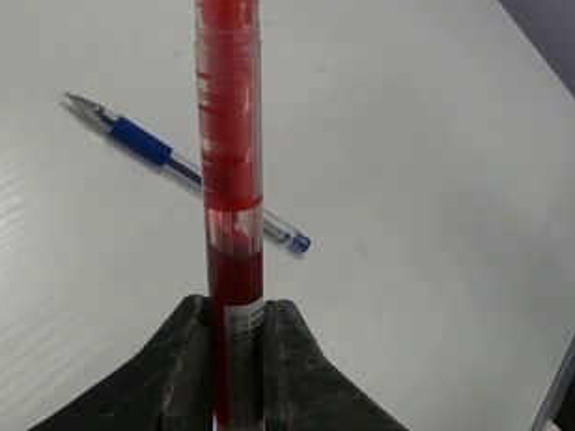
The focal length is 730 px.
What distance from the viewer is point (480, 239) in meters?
0.473

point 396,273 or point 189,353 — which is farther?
point 396,273

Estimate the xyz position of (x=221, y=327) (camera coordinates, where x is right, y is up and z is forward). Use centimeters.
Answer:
(-1.2, -1.9, 12.7)

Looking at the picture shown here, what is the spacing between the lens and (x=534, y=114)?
0.606m

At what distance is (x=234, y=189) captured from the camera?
0.115m

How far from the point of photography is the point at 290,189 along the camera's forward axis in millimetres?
388

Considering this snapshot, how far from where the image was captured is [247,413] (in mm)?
133

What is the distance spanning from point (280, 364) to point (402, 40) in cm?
46.1

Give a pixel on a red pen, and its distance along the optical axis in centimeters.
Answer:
(230, 148), 11.2 centimeters

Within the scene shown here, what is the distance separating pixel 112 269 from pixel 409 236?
194mm

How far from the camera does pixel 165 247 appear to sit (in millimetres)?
322

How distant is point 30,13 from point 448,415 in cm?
28.7

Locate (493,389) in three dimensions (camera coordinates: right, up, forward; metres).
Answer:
(0.116, -0.098, 0.411)

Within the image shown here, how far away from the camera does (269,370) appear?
0.102 metres

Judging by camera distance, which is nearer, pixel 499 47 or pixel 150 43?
pixel 150 43

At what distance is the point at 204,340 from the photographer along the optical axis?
4.83 inches

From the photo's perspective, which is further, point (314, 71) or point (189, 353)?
point (314, 71)

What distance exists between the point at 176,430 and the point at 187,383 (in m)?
0.013
